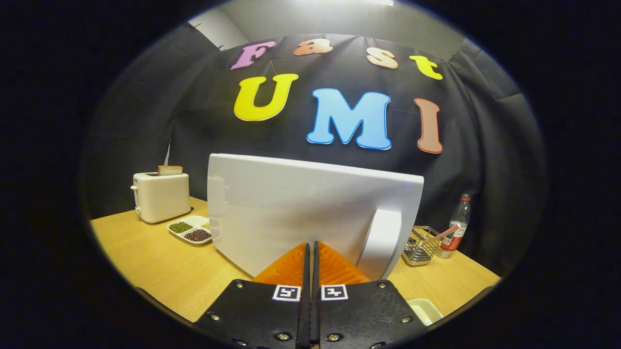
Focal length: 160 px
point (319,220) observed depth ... 14.8 centimetres.
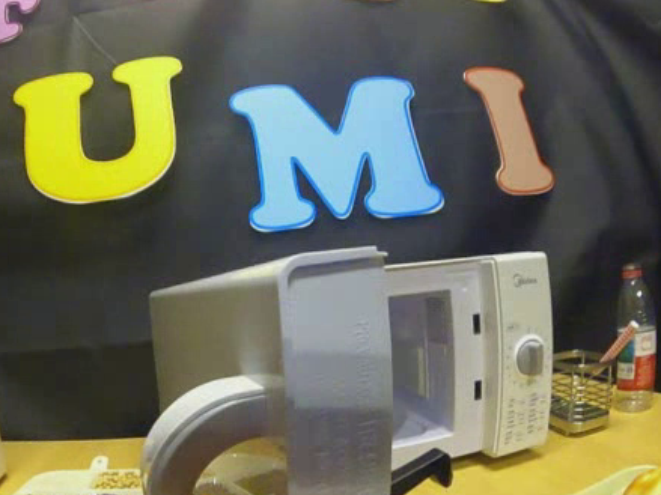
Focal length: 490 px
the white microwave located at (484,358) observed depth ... 48.8 centimetres.
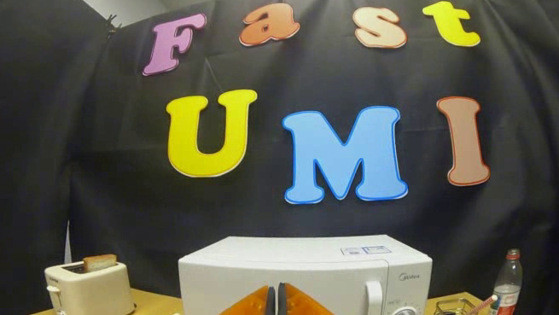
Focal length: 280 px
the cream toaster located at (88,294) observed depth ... 42.7 centimetres.
